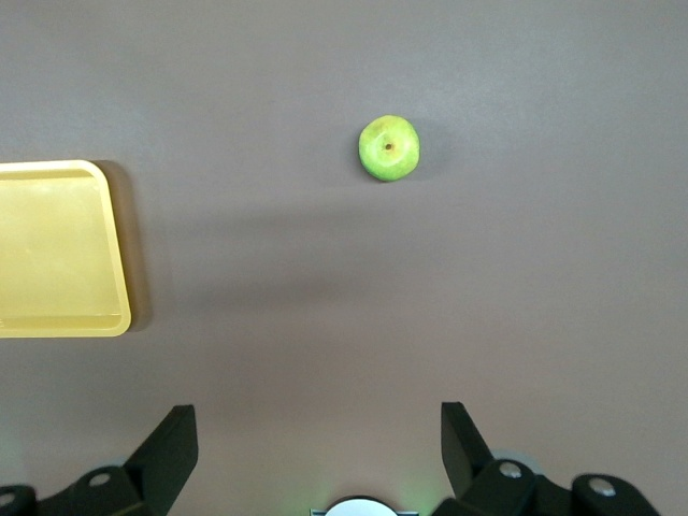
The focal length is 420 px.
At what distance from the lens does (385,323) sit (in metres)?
0.622

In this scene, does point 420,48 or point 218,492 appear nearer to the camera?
point 420,48

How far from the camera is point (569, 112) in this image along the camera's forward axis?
52.8cm

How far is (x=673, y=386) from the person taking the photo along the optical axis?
2.003 ft

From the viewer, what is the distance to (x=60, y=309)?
0.654m

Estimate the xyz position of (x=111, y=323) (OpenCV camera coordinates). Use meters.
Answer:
(-0.361, 0.097, 0.633)

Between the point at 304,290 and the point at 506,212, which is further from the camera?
the point at 304,290

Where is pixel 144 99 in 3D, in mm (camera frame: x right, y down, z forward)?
(-277, -220, 567)

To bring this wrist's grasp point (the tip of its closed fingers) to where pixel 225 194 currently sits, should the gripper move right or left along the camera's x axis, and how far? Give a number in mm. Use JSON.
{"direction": "left", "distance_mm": 162}

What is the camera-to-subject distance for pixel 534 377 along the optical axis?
62.5 cm

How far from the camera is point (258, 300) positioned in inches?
24.76

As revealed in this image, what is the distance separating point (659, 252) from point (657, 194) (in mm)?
80

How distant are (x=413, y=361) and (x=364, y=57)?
43.5 centimetres

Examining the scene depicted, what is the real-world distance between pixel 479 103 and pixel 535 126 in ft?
0.258

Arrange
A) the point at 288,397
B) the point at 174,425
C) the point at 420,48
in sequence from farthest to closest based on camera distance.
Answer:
the point at 288,397, the point at 420,48, the point at 174,425

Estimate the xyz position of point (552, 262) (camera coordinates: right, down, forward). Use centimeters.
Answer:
(28.7, 0.4, 57.9)

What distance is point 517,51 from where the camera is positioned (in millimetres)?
516

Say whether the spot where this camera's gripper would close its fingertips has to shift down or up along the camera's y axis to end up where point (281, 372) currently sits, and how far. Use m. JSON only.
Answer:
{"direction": "down", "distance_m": 0.119}

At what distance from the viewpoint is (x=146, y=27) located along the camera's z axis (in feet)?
1.783

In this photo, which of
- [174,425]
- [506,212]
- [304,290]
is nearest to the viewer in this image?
[174,425]

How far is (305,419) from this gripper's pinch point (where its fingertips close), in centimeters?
55.2

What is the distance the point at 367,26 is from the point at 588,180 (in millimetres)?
351

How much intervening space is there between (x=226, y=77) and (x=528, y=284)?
504mm

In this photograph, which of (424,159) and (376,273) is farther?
(376,273)

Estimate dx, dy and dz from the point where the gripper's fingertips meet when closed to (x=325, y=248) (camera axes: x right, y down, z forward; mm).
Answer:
(-20, -75, 437)

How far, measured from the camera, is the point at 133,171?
59.4 centimetres

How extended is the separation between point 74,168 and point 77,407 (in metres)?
0.414
